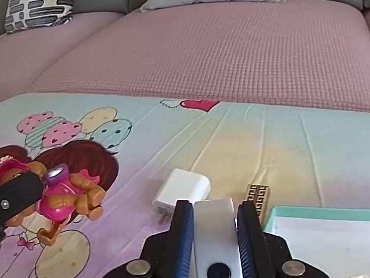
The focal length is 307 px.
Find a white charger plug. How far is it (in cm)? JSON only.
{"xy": [180, 188], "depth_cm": 28.3}
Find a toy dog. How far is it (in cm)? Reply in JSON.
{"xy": [66, 190], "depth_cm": 17.2}
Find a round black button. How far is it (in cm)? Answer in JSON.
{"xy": [219, 275], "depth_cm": 11.0}
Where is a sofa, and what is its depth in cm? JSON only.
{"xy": [256, 47], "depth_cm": 54.8}
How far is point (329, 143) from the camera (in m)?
0.327
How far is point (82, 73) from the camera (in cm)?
59.1
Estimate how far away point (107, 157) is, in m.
0.357
